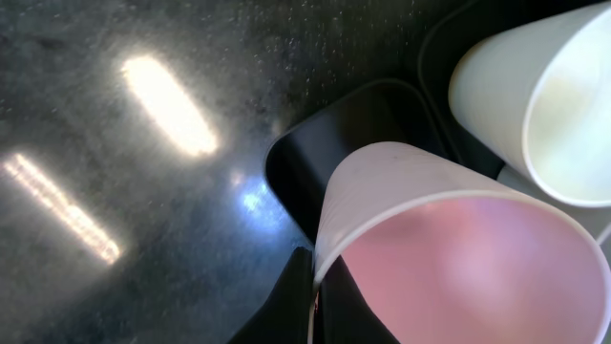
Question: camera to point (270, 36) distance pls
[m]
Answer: 0.176 meters

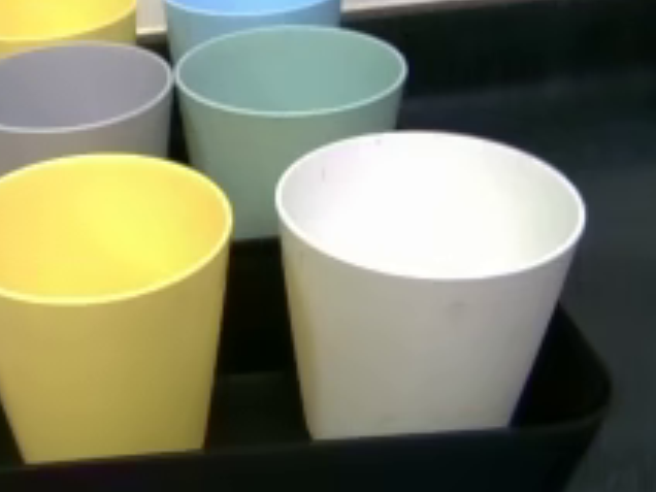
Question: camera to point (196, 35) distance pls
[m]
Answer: 0.400 meters

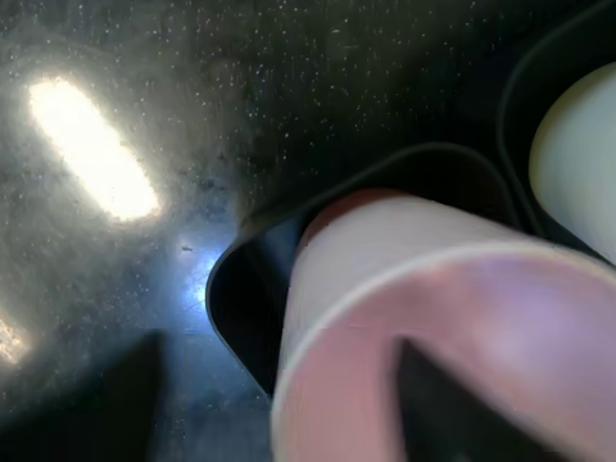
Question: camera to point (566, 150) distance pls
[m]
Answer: 0.132 meters

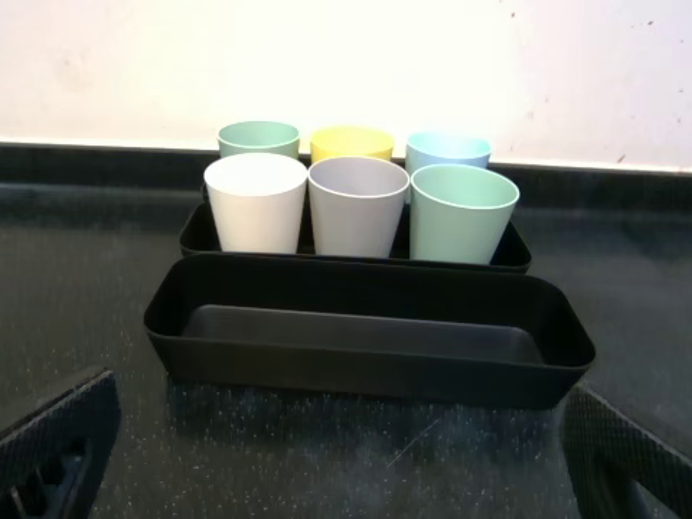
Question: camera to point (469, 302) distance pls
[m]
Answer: 0.337 meters

